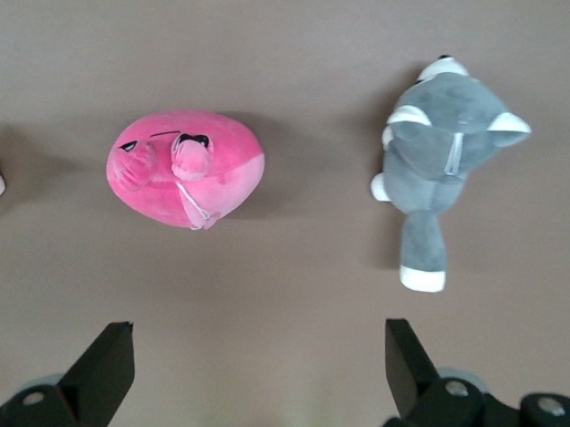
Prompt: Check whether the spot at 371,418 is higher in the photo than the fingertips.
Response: No.

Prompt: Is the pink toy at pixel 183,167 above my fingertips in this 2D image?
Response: Yes.

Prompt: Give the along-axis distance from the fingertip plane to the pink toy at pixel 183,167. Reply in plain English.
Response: Around 256 millimetres to go.

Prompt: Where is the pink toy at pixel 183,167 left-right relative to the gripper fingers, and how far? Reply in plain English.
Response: Roughly 88 millimetres to the left for the pink toy at pixel 183,167.

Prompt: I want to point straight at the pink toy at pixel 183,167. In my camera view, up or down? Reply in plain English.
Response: Up, as the camera sees it.

